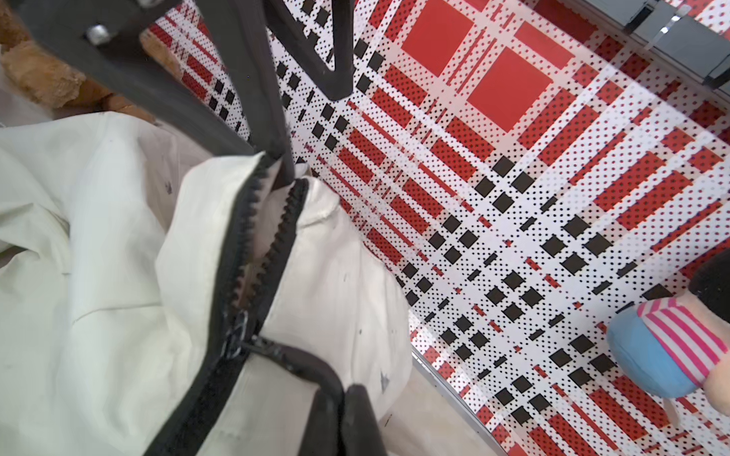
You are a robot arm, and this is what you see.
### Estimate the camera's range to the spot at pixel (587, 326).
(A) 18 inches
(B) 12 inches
A

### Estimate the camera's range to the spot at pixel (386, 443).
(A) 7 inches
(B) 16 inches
B

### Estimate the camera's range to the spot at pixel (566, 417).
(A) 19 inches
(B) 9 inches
A

